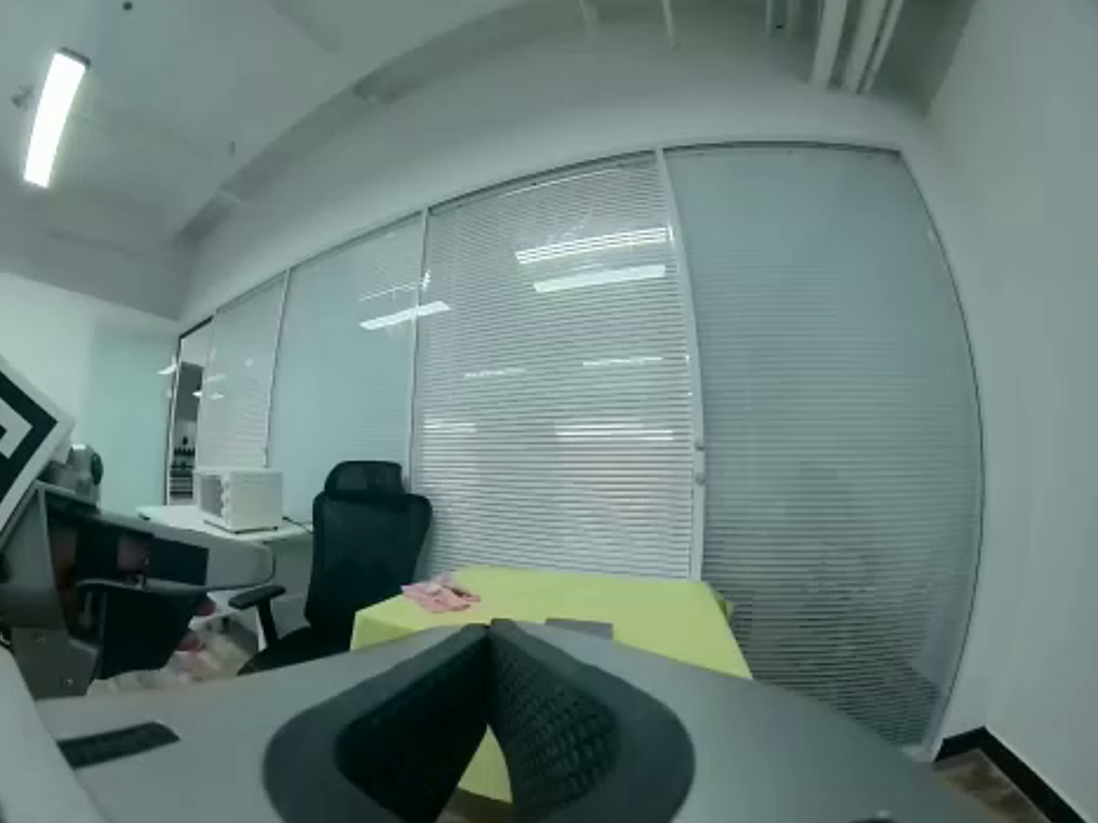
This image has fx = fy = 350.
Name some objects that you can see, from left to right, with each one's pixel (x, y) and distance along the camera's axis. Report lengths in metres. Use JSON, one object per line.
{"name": "white microwave", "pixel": [229, 499], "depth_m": 1.179}
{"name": "black office chair", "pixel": [367, 532], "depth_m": 1.297}
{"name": "pink cloth", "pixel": [440, 596], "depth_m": 0.845}

